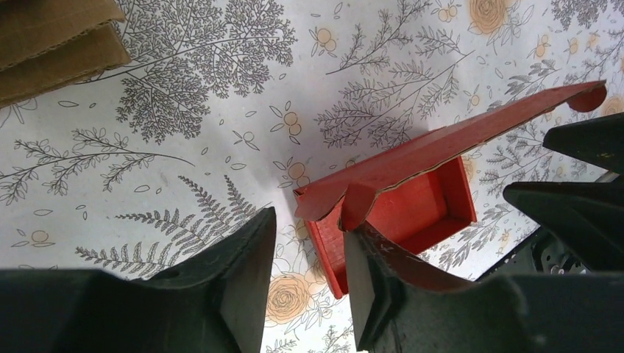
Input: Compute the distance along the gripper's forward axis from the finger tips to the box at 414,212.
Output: 69 millimeters
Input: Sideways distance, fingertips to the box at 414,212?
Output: right 87 millimeters
